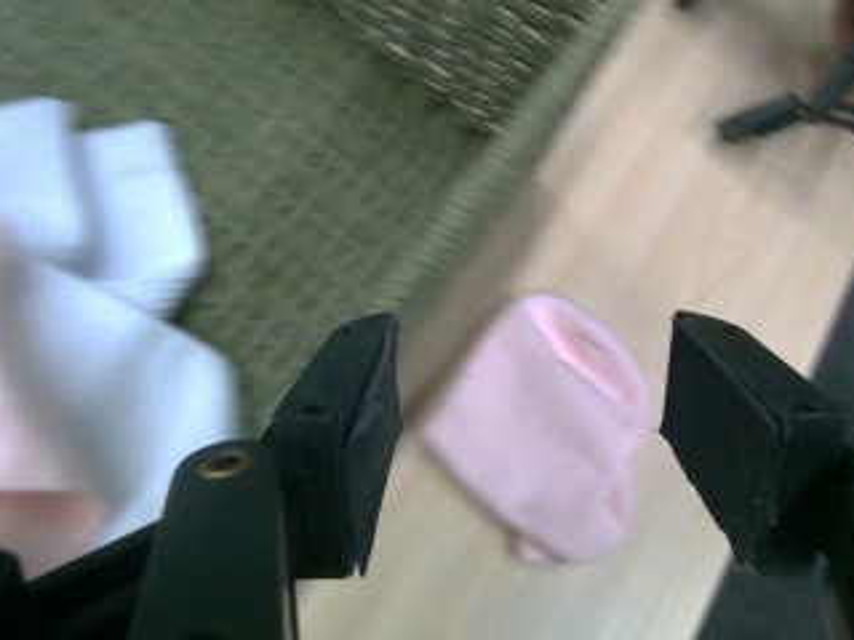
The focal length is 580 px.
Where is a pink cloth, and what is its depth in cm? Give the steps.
Location: (540, 428)
Edge pixels: (478, 342), (629, 518)
Size in pixels = √((629 − 478)² + (518 − 342)²) = 232 px
Real size ≈ 10.2 cm
Depth = focal length × real size / size in pixels = 580 × 10.2 / 232 = 25.5 cm
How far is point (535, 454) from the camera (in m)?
0.250
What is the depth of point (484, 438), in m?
0.247
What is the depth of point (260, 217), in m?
0.240
